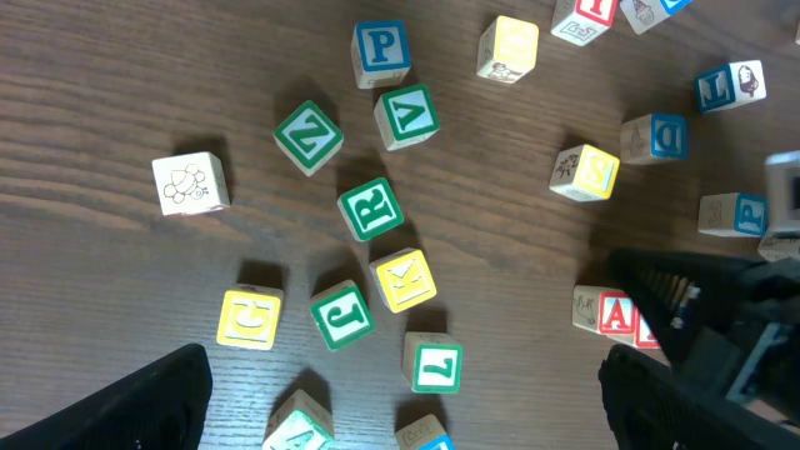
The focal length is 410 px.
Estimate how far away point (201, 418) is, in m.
0.096
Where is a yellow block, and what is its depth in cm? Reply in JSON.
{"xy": [251, 304], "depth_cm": 22.4}
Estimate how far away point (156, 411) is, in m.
0.079
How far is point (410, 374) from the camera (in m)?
0.251
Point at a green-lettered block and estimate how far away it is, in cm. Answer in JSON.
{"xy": [368, 204], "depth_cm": 24.0}
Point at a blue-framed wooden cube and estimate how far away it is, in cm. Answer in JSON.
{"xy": [379, 48], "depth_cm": 24.3}
